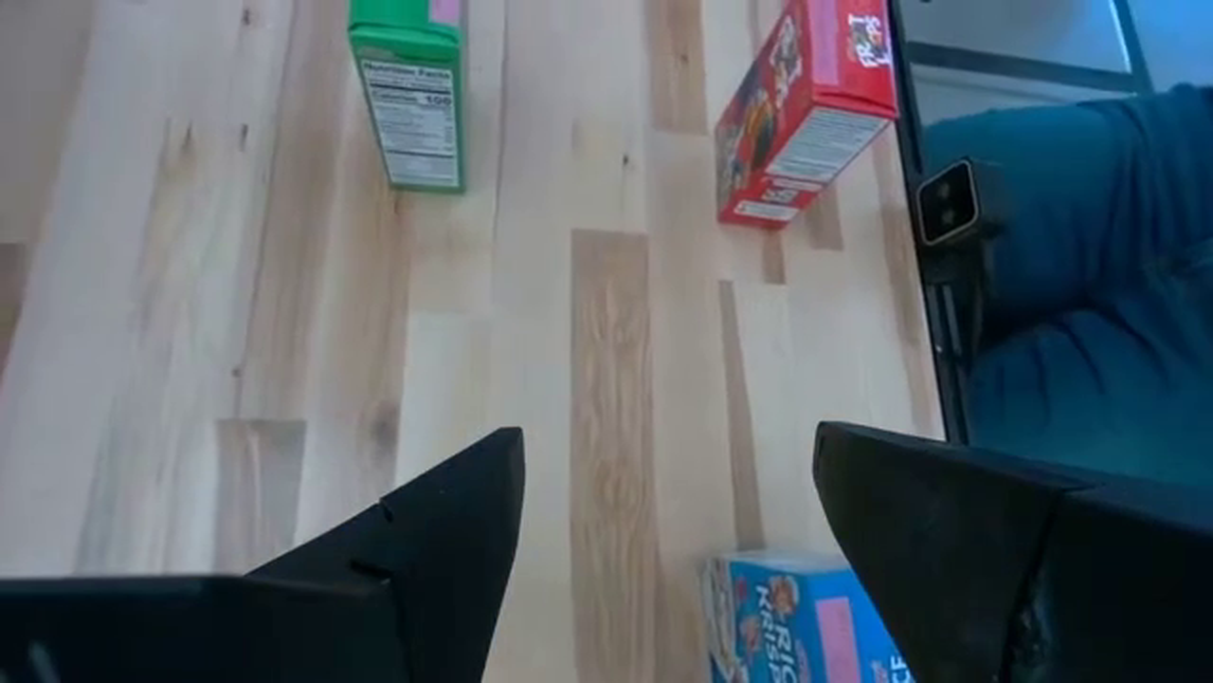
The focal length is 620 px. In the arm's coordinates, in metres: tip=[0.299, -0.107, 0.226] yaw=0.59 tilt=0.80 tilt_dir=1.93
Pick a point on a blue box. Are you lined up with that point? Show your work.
Blue box: pixel (798, 632)
Where the gripper would land if lowered straight down: (534, 562)
Error right in the image ≈ 0.087 m
Error up in the image ≈ -0.030 m
Image right, in the arm's axes = (cos(yaw), sin(yaw)) = (cos(0.59), sin(0.59)) = (0.831, 0.556)
Image up, in the arm's axes = (-sin(yaw), cos(yaw)) = (-0.556, 0.831)
Move = error right · image right + error up · image up = 0.087 · (0.831, 0.556) + (-0.030) · (-0.556, 0.831) = (0.089, 0.023) m
Target = tip + move = (0.299, -0.107) + (0.089, 0.023) = (0.388, -0.084) m
Length of the move = √(0.089² + 0.023²) = 0.092 m
Lined up (within 0.02 m)? 0.092 ≥ 0.02, so no
